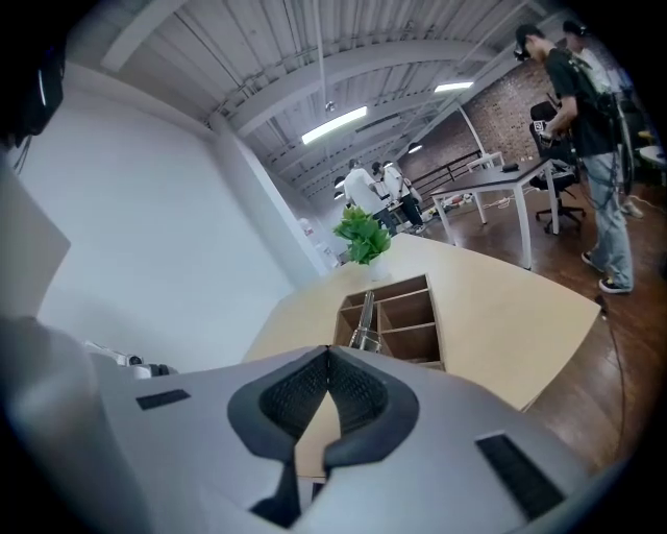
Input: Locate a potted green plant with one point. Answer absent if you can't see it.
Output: (362, 236)
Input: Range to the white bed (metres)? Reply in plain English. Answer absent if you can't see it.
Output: absent
